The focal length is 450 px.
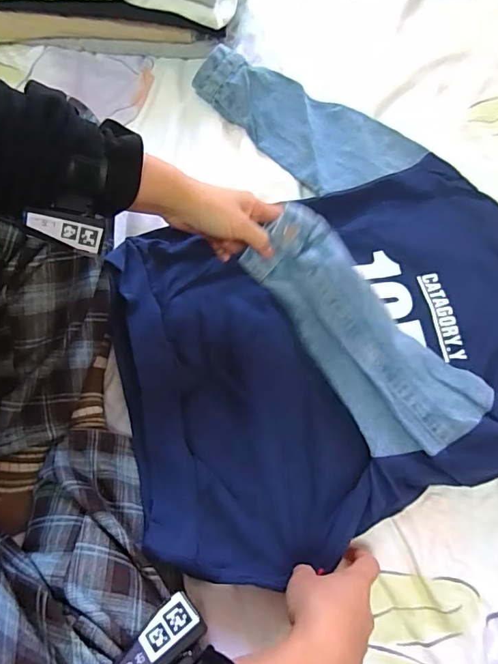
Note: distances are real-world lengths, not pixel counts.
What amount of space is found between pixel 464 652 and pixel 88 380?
16.93 inches

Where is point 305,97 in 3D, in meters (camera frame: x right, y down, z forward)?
(0.071, -0.319, 0.625)

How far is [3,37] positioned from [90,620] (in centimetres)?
74.6

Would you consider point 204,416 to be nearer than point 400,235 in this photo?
Yes

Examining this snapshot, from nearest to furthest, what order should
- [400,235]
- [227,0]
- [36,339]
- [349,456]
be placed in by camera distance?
[36,339]
[349,456]
[400,235]
[227,0]

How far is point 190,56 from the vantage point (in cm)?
65.3

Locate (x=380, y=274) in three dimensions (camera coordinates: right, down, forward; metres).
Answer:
(0.145, -0.067, 0.548)

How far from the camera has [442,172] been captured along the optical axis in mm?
591

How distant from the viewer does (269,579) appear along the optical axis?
1.325 feet

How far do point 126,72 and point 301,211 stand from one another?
0.380 metres

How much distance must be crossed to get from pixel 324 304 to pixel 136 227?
239mm

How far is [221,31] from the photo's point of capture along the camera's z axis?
0.614 metres

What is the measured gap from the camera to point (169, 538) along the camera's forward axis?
397 millimetres

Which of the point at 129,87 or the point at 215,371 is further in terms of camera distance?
the point at 129,87

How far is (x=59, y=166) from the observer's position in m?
0.338

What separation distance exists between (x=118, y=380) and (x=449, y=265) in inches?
15.67

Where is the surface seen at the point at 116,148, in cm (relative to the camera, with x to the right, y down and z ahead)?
(-11.2, -15.2, 36.2)

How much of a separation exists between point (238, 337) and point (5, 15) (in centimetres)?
56.1

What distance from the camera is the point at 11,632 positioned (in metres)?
0.301

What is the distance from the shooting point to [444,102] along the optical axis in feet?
2.093

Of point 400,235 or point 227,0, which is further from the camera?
point 227,0

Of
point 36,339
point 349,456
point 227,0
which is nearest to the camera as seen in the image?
point 36,339

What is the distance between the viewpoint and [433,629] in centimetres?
43.0
